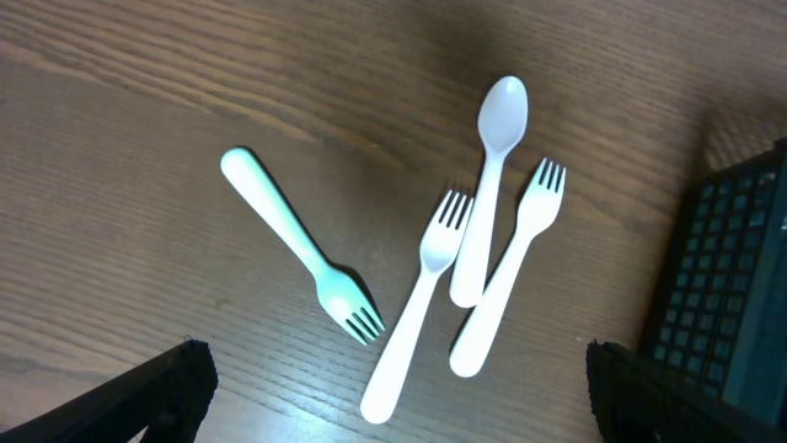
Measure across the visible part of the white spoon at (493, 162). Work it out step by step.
True span ≈ 15.8 cm
Endpoints: (465, 306), (511, 77)
Span in the image = √((511 - 465)² + (306 - 77)²) = 234 px
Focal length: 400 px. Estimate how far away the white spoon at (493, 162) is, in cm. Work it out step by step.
Distance = focal length · true span / span in the image = 400 · 15.8 / 234 = 27.0 cm
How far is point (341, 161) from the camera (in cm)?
27.6
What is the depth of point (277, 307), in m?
0.27
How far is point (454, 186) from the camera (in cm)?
27.8
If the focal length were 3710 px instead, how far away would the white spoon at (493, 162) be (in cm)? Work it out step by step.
Distance = focal length · true span / span in the image = 3710 · 15.8 / 234 = 250.5 cm
